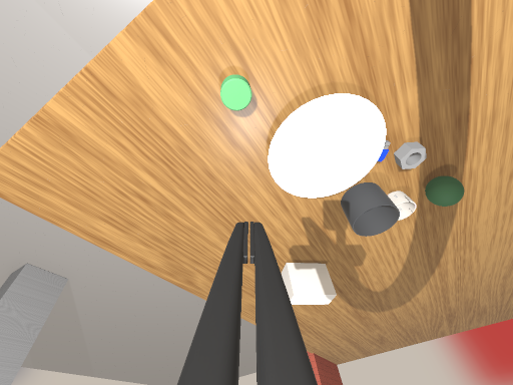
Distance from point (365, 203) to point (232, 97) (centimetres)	27.4cm
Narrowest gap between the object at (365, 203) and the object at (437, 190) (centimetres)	7.0cm
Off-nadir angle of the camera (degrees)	41 degrees
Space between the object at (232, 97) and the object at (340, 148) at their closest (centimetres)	5.2cm
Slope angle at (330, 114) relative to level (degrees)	21 degrees
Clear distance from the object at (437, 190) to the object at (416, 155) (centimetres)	6.2cm
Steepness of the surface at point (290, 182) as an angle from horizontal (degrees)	20 degrees
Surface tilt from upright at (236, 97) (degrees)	90 degrees
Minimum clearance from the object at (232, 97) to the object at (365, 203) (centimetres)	25.1cm
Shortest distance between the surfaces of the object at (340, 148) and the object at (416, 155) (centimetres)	3.7cm
